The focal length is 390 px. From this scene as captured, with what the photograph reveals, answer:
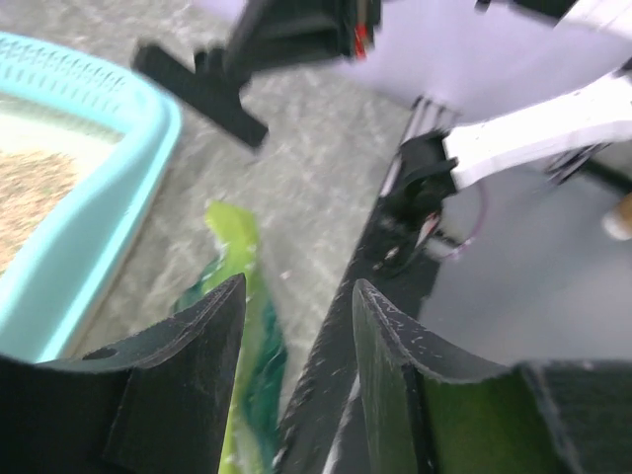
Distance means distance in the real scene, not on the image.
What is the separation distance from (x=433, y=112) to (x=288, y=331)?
1.702 ft

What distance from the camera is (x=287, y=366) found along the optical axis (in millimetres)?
465

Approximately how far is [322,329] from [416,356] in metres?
0.43

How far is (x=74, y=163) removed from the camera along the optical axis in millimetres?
522

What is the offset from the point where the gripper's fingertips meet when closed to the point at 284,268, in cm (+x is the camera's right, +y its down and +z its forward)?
(-3.4, 2.1, 37.6)

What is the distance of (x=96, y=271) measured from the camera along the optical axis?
371 millimetres

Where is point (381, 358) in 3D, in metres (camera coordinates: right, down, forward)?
(0.015, 0.026, 0.085)

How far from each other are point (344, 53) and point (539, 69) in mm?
545

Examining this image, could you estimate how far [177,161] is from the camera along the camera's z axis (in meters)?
0.57

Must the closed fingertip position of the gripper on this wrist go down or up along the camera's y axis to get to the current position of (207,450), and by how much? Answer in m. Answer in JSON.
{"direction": "down", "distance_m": 0.036}

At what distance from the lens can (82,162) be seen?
525mm

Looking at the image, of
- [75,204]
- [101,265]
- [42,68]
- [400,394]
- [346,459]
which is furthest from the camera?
[42,68]

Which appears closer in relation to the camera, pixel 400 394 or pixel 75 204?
pixel 400 394

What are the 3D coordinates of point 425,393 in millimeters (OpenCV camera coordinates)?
(15, 21, 53)

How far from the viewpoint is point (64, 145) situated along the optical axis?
1.744ft

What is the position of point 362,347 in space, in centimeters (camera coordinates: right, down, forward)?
(1.4, 3.2, 11.6)

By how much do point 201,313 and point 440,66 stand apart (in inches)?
28.67

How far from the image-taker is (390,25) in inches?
26.51

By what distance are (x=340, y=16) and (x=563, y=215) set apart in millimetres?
633

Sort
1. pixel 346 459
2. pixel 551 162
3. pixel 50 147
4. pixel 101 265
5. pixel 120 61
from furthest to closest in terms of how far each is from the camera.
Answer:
pixel 551 162
pixel 120 61
pixel 50 147
pixel 346 459
pixel 101 265

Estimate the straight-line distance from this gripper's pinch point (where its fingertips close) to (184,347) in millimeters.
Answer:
72

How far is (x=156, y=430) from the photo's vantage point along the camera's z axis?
67 mm

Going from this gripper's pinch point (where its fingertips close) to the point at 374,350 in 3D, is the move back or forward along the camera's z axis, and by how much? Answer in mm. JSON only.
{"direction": "back", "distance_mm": 55}

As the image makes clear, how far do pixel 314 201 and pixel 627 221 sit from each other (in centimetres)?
55.0

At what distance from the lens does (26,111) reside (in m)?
0.54

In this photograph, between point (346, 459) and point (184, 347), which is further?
point (346, 459)
